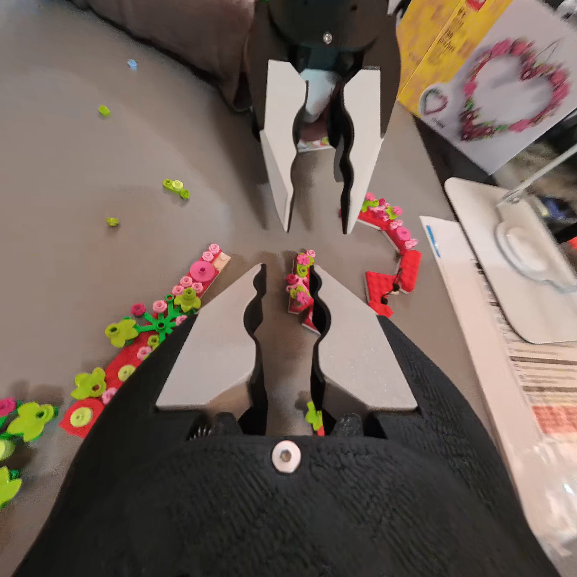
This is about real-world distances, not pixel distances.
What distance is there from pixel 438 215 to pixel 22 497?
39.7 centimetres

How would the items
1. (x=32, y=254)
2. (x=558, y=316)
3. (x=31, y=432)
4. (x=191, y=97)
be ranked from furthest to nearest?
(x=558, y=316) → (x=191, y=97) → (x=32, y=254) → (x=31, y=432)

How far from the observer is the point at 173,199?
0.633 feet

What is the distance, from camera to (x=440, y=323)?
0.737 ft

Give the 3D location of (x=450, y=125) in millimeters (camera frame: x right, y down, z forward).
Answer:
(247, -248, 368)

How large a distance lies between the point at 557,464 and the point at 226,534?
0.295 meters

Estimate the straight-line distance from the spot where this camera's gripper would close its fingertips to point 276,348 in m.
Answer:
0.058

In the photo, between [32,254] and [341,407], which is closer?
[341,407]

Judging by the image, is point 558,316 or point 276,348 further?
point 558,316

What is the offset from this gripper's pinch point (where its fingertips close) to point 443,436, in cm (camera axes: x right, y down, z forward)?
(3.7, 4.8, -9.6)

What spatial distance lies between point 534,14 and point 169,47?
40.1 centimetres

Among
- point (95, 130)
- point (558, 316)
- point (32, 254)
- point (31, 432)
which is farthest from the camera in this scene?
point (558, 316)

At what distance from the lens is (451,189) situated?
0.319m

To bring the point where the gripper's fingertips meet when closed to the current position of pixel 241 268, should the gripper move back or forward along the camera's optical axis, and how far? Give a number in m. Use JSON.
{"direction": "forward", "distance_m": 0.034}

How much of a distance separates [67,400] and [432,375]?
16.9cm

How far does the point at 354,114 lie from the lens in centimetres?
15.5

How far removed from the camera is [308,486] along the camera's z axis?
4.6 cm

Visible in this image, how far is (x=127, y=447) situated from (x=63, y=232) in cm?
16.7

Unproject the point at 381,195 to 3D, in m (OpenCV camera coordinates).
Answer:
(0.106, -0.106, 0.277)

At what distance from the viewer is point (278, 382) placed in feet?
0.528

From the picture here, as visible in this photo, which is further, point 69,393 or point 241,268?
point 241,268

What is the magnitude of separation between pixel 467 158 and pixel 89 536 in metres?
0.524

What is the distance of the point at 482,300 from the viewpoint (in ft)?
0.831

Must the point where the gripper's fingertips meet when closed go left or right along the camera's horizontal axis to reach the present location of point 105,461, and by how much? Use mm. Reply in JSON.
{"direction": "left", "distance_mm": 40}

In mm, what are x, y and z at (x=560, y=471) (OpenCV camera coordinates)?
(219, 148, 195)

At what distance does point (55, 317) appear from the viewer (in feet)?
0.454

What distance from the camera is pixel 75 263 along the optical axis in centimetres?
15.3
